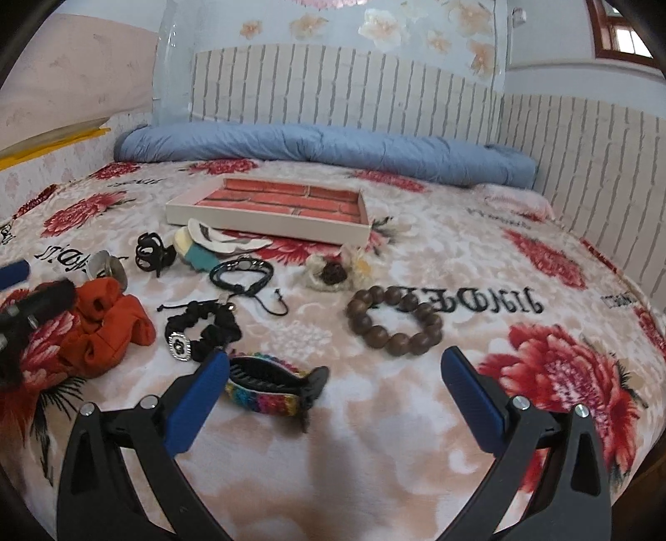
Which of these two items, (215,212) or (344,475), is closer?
(344,475)

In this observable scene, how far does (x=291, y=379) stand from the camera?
0.142 meters

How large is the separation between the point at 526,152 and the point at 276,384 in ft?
4.872

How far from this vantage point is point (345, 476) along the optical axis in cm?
10.8

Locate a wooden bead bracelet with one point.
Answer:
(393, 318)

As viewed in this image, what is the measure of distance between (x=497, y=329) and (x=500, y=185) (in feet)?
3.075

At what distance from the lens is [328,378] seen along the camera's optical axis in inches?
6.77

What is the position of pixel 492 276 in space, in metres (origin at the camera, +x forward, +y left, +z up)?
(0.343, -0.246, -0.005)

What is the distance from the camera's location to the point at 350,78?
3.470 feet

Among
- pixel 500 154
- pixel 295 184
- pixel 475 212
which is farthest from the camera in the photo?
pixel 500 154

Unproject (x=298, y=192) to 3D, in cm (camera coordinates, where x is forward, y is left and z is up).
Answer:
(55.4, 7.9, 18.2)

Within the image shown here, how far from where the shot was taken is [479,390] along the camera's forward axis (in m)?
0.073

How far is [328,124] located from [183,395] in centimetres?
140.7

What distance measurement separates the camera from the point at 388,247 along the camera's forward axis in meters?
0.389

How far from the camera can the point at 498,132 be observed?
115.5 cm

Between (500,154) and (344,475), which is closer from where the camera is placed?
(344,475)

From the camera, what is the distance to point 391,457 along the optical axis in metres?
0.120

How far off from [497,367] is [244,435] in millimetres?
211
